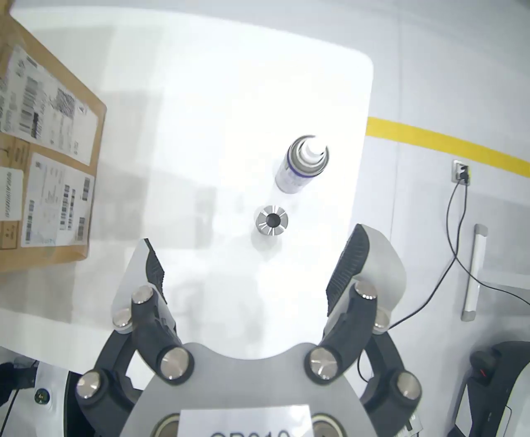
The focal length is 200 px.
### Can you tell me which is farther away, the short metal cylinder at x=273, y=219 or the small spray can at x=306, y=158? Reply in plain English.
Out of the short metal cylinder at x=273, y=219 and the small spray can at x=306, y=158, the one further from the camera is the short metal cylinder.

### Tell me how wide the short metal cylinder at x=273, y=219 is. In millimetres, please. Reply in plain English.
The estimated width of the short metal cylinder at x=273, y=219 is 41 mm.

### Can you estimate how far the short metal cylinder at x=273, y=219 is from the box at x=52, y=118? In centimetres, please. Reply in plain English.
Measured in 3D, the distance from the box at x=52, y=118 to the short metal cylinder at x=273, y=219 is 28 cm.

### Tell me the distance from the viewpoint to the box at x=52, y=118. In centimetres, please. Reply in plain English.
The depth of the box at x=52, y=118 is 21 cm.

